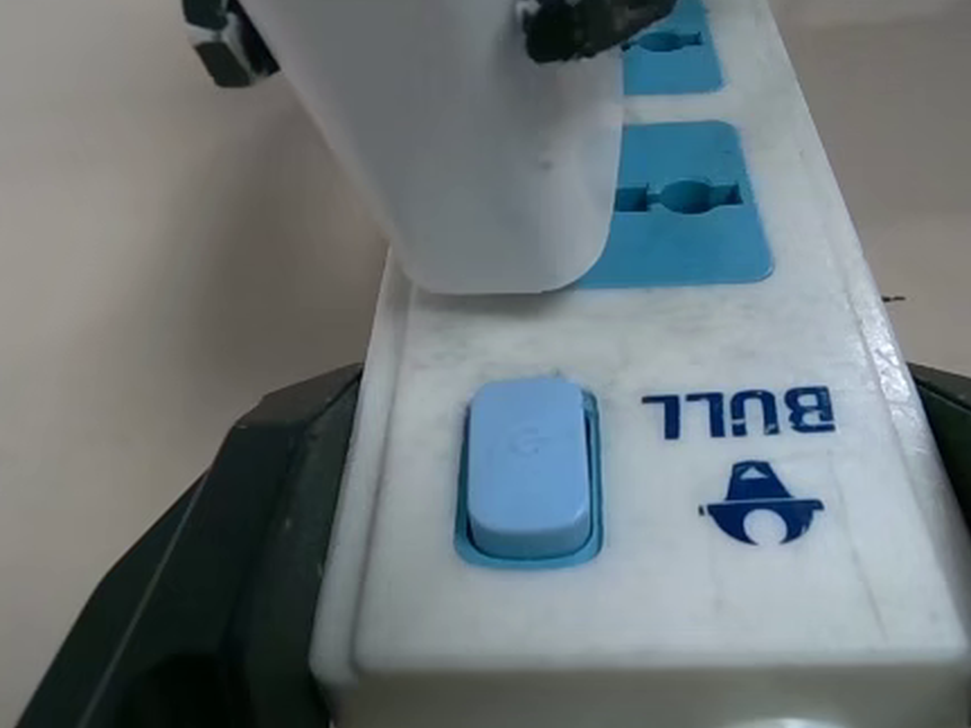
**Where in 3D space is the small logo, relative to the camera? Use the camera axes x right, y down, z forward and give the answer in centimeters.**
[1.9, 1.4, 7.9]

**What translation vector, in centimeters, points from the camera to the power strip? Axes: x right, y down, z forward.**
[1.9, 2.2, 7.0]

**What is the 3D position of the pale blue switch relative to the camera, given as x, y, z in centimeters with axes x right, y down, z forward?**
[-0.1, 1.4, 7.7]

